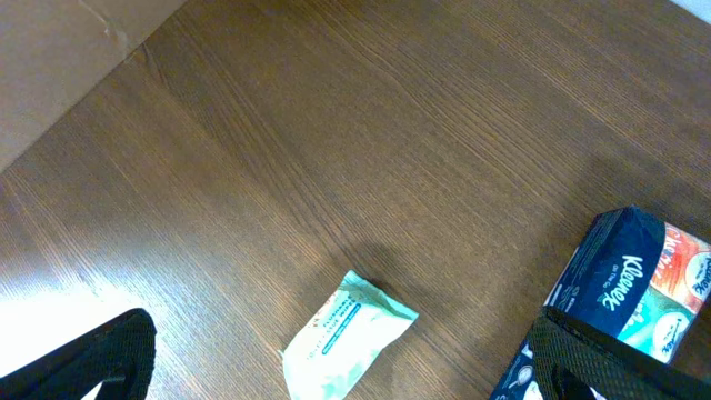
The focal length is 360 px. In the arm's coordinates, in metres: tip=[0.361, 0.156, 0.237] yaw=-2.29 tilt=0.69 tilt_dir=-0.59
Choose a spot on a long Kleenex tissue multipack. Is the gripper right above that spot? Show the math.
Long Kleenex tissue multipack: at (633, 287)
Going straight down, the gripper lands at: (382, 299)
Gap right in the image ≈ 0.181 m
Gap up in the image ≈ 0.010 m
Image right, in the arm's axes = (cos(yaw), sin(yaw)) = (cos(-2.29), sin(-2.29)) = (-0.659, -0.752)
Image up, in the arm's axes = (-sin(yaw), cos(yaw)) = (0.752, -0.659)
Move = gap right × image right + gap up × image up = 0.181 × (-0.659, -0.752) + 0.010 × (0.752, -0.659) = (-0.112, -0.143) m
New position = tip + move = (0.361, 0.156) + (-0.112, -0.143) = (0.249, 0.013) m
Distance to move = √((-0.112)² + (-0.143)²) = 0.182 m
Lined up (within 0.02 m)? 0.182 ≥ 0.02, so no
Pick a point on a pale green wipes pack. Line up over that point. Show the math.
Pale green wipes pack: at (361, 320)
Going straight down, the gripper lands at: (382, 299)
Gap right in the image ≈ -0.017 m
Gap up in the image ≈ -0.017 m
Image right, in the arm's axes = (cos(yaw), sin(yaw)) = (cos(-2.29), sin(-2.29)) = (-0.659, -0.752)
Image up, in the arm's axes = (-sin(yaw), cos(yaw)) = (0.752, -0.659)
Move = gap right × image right + gap up × image up = -0.017 × (-0.659, -0.752) + (-0.017) × (0.752, -0.659) = (-0.002, 0.024) m
New position = tip + move = (0.361, 0.156) + (-0.002, 0.024) = (0.359, 0.180) m
Distance to move = √((-0.002)² + 0.024²) = 0.024 m
Lined up to begin with (within 0.02 m)? 0.024 ≥ 0.02, so no
